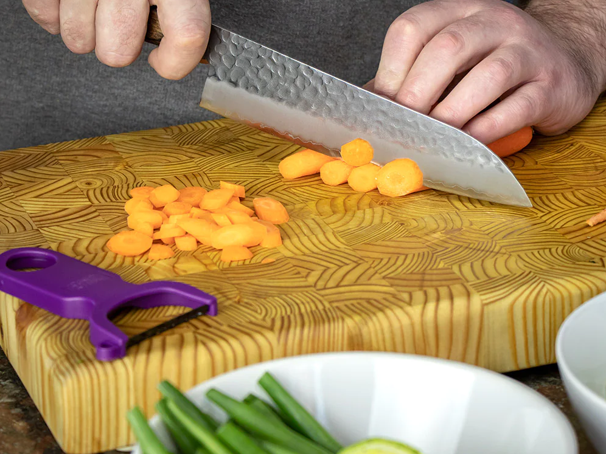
width of the green onion located at x=297, y=413?
=> Around 0.007 meters across.
What would you say the width of the chef's knife is?
=> I'd put it at 0.040 meters.
From the camera, how far is the purple vegetable peeler?
=> 0.607 meters, roughly.
Work out which of the chef's knife and the green onion located at x=297, y=413 is closer to the camera.
=> The green onion, I think.
